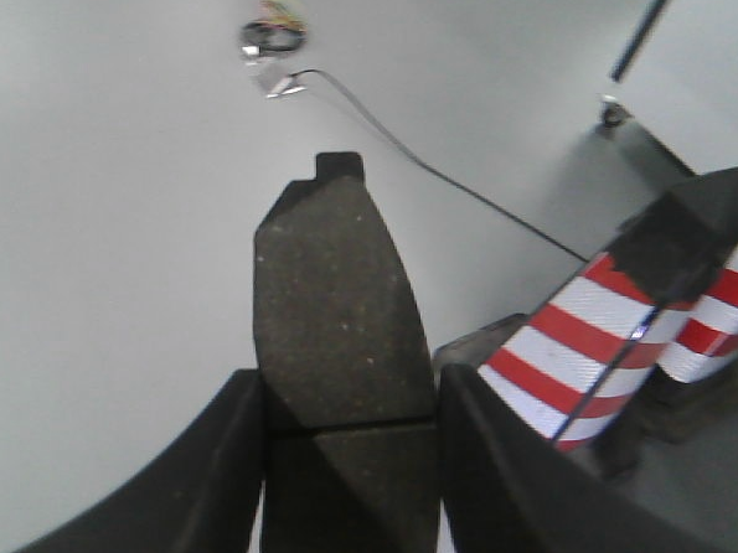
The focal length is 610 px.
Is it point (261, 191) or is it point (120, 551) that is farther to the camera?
point (261, 191)

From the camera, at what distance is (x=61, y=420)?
1.07m

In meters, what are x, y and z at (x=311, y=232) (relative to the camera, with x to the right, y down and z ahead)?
(-0.014, -0.011, 0.152)

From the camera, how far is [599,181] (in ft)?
5.58

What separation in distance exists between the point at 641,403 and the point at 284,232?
4.168 ft

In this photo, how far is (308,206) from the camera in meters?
0.15

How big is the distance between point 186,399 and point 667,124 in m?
1.39

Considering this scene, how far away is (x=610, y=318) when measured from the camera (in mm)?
871

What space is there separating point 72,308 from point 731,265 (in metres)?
1.21

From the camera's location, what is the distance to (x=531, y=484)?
0.08 metres

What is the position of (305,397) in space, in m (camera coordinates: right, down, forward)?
(-0.014, 0.026, 0.132)

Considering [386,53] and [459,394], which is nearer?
[459,394]

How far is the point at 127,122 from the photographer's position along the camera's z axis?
60.29 inches

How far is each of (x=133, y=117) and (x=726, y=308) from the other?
1385mm

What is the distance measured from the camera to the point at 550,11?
2211 mm

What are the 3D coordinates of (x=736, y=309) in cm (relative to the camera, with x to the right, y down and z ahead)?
(64.5, 5.7, 110.7)

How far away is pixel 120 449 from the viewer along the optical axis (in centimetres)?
105.7

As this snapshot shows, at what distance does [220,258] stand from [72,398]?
0.40 metres

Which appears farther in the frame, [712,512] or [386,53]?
[386,53]

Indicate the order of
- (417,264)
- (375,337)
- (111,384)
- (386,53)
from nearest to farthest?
(375,337)
(111,384)
(417,264)
(386,53)

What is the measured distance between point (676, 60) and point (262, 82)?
3.586ft

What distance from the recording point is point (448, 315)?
4.406 ft

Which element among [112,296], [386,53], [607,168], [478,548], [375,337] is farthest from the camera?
[386,53]
